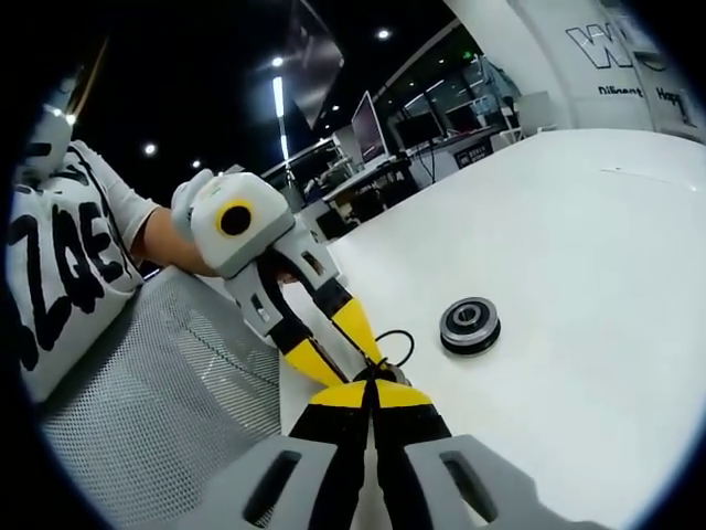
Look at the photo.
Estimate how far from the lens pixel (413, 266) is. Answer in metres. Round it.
~0.28 metres

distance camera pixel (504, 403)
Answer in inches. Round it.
~4 inches

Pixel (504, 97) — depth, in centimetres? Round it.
~138 centimetres

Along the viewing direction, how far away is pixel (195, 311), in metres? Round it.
~0.23 metres

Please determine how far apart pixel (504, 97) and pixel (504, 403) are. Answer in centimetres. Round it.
~243 centimetres

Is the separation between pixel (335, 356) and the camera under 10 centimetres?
no

